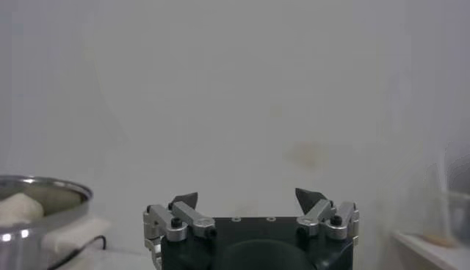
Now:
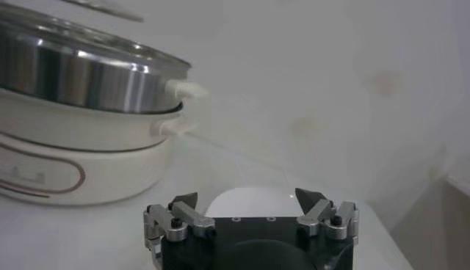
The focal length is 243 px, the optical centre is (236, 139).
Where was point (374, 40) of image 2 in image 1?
[284, 121]
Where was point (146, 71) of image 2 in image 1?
[3, 240]
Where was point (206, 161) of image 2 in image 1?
out of view
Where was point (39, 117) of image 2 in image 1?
out of view
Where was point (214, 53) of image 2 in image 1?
[137, 160]
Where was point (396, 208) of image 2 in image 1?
out of view
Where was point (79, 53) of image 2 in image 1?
out of view
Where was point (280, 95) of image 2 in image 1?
[211, 188]
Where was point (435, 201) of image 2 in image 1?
[394, 260]
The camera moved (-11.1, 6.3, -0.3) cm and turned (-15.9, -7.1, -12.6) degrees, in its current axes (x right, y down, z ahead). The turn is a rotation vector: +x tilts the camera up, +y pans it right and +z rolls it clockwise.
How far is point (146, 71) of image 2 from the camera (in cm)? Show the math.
Match in image 1: (3, 240)
Lens distortion: small
Corrected for the turn = (3, 240) rotated by (15.9, 7.1, 12.6) degrees = (56, 120)
Shift in x = 56 - 146 = -90 px
Pixels from centre = 56 - 236 = -180 px
Depth = (focal length · move right - pixels from centre · move ahead) / shift = (243 · (-11.1) - (-180) · (-0.3)) / (-90) = (-2697.3 - 54) / (-90) = -2751.3 / (-90) = 30.6 cm
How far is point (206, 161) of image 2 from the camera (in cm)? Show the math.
Match in image 1: out of view, so can't triangulate
Estimated depth ≈ 60.4 cm
